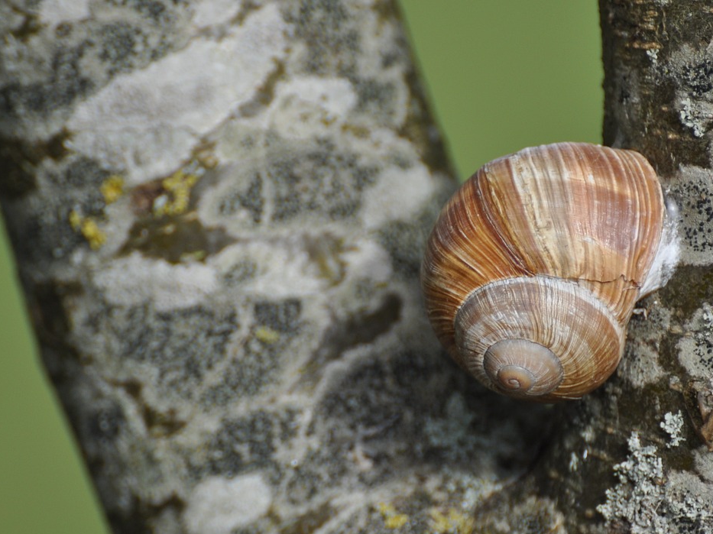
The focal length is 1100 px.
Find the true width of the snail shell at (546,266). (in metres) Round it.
0.04 m
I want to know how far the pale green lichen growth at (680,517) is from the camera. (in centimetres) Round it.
17 cm
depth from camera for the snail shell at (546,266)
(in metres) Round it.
0.17 m
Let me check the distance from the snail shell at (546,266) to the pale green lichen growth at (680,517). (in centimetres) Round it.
4 cm
